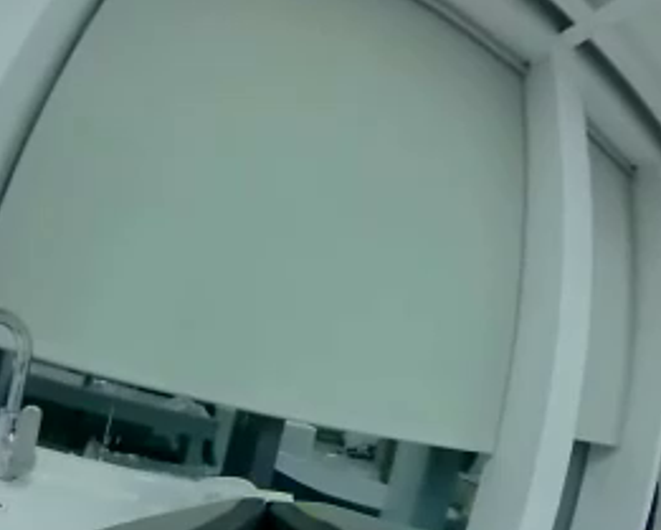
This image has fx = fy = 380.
### i need the depth for point (x=105, y=391)
1.16 m.

### How far back from the lens is point (x=74, y=272)?
0.70 m.

### What's the camera depth reading for point (x=393, y=188)?
1.13 m.

### Tell me whether point (x=373, y=292) is closer to the camera than point (x=62, y=343). Write 1 for yes and 0 for no.
0

### Give me the depth of point (x=208, y=328).
0.82 m.

### What depth does the camera see point (x=525, y=259) at?
1.37 m.

